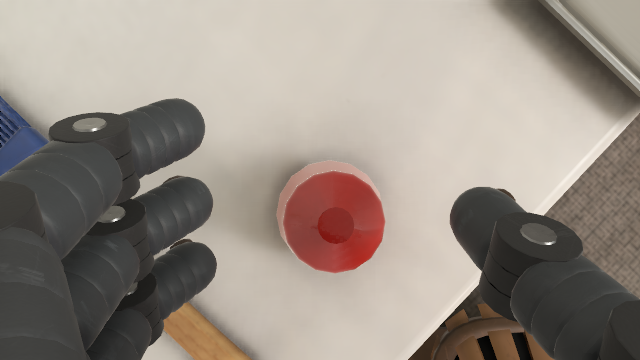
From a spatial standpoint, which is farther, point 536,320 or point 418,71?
point 418,71

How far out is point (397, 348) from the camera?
0.23 m

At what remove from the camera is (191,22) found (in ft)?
0.74

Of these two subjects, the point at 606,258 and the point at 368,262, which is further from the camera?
the point at 606,258

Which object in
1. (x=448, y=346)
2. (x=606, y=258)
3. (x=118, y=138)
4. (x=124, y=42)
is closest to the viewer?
(x=118, y=138)

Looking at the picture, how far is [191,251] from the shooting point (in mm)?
138

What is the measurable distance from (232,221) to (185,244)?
8.4cm

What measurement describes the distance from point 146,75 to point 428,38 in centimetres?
13.7

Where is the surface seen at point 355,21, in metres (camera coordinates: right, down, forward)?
(0.017, -0.077, 0.227)

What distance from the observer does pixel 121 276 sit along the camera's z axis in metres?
0.10

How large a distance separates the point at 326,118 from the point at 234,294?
9.6 centimetres

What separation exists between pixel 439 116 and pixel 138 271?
16.3 centimetres

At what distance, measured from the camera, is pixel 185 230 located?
125 millimetres

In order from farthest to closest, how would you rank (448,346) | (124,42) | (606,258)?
(606,258)
(448,346)
(124,42)

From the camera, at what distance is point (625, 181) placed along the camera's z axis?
1015 millimetres

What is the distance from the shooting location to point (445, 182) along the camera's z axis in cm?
22.7

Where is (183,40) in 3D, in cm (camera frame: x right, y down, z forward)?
(-6.6, -6.7, 22.5)

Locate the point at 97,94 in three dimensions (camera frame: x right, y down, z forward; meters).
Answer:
(-0.107, -0.041, 0.225)

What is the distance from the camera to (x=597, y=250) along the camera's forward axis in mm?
1014

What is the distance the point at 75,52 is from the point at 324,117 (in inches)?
4.86

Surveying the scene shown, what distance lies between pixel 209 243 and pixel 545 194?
0.539ft

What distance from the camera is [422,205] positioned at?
227 mm

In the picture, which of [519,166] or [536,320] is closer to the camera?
[536,320]
